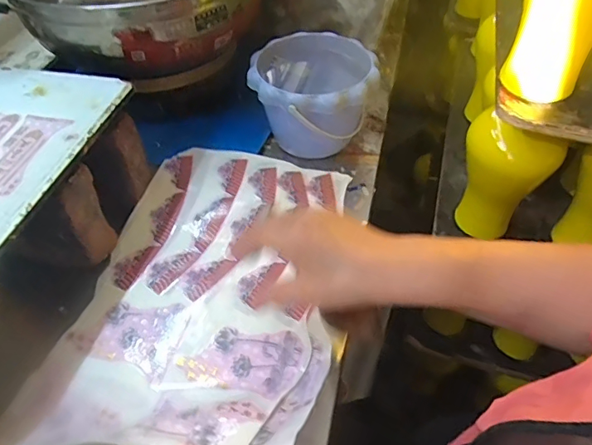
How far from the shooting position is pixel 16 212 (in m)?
0.398

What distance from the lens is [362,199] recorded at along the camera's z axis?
1.913 feet

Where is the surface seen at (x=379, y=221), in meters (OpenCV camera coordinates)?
(0.199, -0.003, 1.134)

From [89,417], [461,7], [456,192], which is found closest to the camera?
[89,417]

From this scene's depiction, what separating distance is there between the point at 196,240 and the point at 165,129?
0.680 feet

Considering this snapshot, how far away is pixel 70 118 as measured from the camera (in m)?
0.478

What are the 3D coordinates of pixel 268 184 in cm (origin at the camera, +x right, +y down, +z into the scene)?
(-3.4, -4.6, 58.5)

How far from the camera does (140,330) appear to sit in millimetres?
465

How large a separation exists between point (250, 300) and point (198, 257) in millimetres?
83

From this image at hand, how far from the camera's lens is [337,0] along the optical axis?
736 millimetres

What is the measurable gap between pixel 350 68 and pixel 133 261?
1.229 feet

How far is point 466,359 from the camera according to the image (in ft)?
2.554

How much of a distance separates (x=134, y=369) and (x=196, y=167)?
0.897 ft

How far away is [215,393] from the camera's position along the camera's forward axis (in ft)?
1.374

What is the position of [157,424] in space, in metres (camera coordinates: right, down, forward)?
(-0.100, 0.147, 0.346)

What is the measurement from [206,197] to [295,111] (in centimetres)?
15.0

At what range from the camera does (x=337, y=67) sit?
64.7 cm

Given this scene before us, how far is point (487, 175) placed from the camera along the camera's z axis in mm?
536

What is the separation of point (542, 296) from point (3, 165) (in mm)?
475

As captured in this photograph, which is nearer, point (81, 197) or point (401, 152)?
point (81, 197)

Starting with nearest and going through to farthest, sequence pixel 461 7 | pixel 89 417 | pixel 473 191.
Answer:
pixel 89 417 → pixel 473 191 → pixel 461 7

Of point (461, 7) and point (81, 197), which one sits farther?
point (461, 7)

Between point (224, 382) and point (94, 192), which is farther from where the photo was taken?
point (94, 192)
